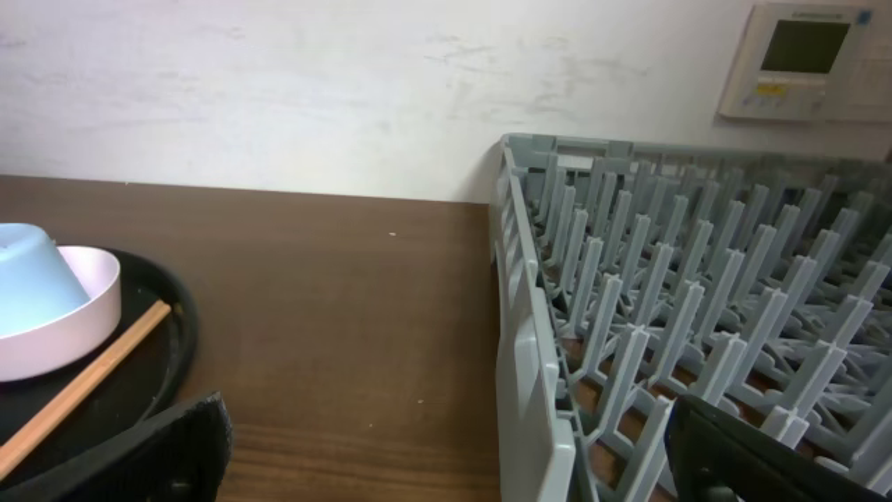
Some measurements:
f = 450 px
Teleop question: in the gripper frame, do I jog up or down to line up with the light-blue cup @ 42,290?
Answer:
Down.
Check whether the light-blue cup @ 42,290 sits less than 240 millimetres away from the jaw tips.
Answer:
No.
